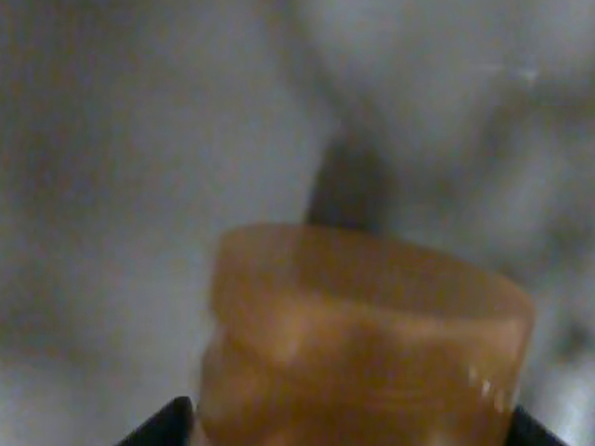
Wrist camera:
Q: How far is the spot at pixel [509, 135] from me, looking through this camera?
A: 13.4 centimetres
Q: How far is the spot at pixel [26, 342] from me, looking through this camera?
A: 13.8 centimetres
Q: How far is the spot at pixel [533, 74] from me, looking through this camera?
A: 13.3 centimetres
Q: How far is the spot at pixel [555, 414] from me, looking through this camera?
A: 14.0 centimetres
